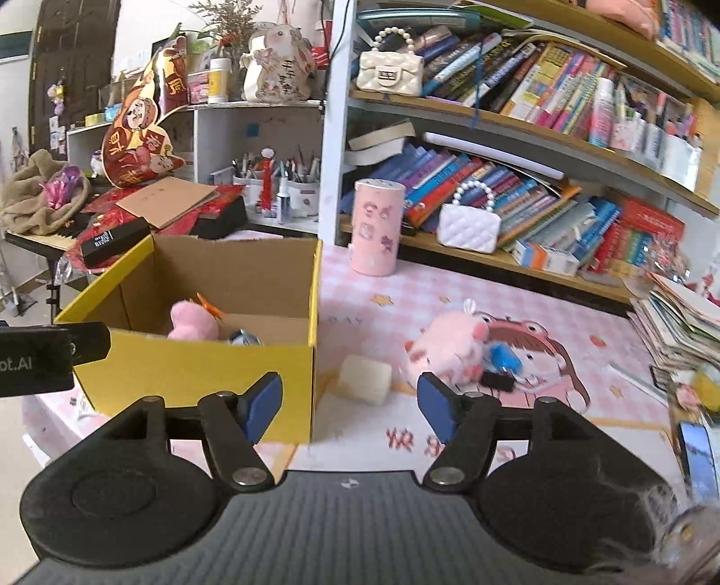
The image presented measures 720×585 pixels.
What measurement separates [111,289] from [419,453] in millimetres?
361

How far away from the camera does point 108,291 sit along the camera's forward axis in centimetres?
29.5

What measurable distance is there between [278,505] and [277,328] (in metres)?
0.40

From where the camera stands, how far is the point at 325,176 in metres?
0.65

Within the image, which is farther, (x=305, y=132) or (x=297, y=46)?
(x=305, y=132)

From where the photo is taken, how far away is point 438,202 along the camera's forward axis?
67.5 cm

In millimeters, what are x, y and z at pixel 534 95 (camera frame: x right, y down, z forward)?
(384, -417, 516)

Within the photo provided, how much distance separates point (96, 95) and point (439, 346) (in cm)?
177.5

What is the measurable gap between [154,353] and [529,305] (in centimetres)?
59.4

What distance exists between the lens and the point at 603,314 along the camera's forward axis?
0.57 m

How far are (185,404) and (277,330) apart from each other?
7.52 inches

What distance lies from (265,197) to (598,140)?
734 millimetres

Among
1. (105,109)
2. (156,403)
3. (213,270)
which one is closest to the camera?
(156,403)

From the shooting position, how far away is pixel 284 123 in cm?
91.0

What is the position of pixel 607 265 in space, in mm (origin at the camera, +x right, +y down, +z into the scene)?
(628, -81, 629)

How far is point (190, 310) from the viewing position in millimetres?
354

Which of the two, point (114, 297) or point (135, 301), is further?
point (135, 301)

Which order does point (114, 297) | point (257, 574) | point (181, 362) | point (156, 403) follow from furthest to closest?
point (114, 297)
point (181, 362)
point (156, 403)
point (257, 574)

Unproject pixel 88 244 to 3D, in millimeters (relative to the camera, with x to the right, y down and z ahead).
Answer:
(-522, -111, 525)

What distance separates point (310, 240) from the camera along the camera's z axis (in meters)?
0.41

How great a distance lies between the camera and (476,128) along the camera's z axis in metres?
0.62

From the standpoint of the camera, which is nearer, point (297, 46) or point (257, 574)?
point (257, 574)

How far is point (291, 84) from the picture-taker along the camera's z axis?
23.46 inches
